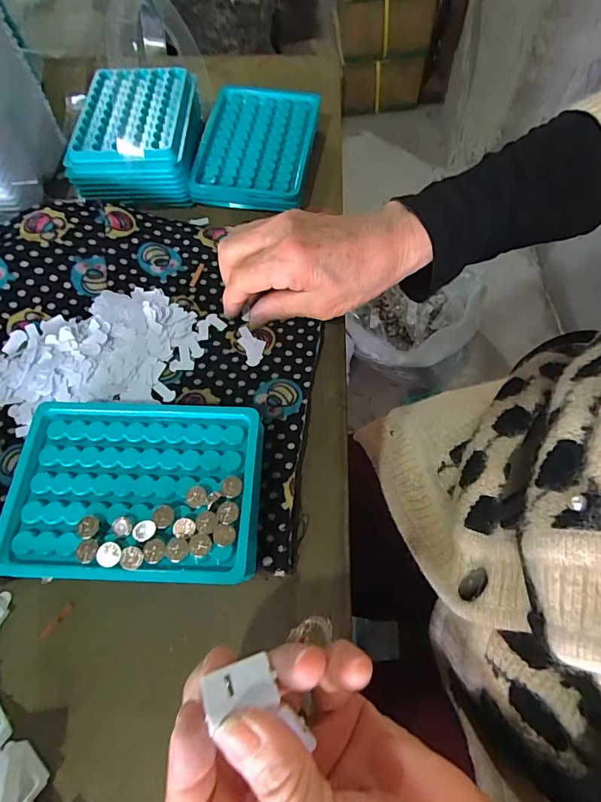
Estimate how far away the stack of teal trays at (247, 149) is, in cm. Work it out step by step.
Edge pixels: (197, 149), (312, 149)
Physical span: about 10.2 cm
Span in pixels = 312 - 197 = 115 px
Focal length: about 440 px
Depth = focal length * physical span / span in pixels = 440 * 10.2 / 115 = 39.0 cm
